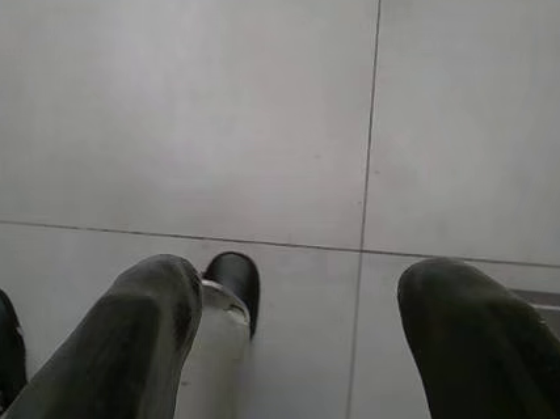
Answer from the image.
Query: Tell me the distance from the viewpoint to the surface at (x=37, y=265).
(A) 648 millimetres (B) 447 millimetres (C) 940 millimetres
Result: (A) 648 millimetres
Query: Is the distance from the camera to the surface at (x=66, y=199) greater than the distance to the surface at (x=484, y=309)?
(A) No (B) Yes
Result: (B) Yes
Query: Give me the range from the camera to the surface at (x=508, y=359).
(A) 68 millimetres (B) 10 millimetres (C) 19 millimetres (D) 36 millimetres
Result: (A) 68 millimetres
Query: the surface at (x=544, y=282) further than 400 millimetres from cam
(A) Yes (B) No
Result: (A) Yes
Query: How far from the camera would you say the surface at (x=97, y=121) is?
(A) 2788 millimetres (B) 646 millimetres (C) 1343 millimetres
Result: (B) 646 millimetres
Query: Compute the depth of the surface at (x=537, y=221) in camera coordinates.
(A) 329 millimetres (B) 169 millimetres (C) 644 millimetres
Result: (C) 644 millimetres
